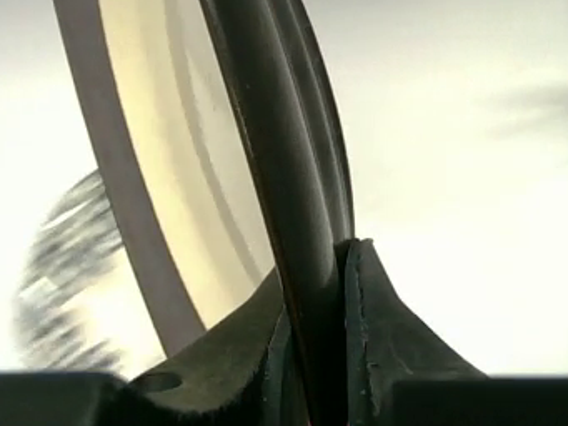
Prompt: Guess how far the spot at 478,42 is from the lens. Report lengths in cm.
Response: The camera is 50.8 centimeters from the spot at 478,42.

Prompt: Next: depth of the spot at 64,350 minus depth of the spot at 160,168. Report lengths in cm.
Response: It's 30.1 centimeters farther away.

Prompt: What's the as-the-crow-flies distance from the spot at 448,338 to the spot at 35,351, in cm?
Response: Best guess: 34.3 centimeters.

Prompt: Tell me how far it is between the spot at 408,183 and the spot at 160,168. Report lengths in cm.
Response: It's about 27.2 centimeters.

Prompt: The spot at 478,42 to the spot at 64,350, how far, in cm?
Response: Best guess: 42.0 centimeters.

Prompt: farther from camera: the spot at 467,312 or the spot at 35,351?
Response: The spot at 35,351 is the farther one.

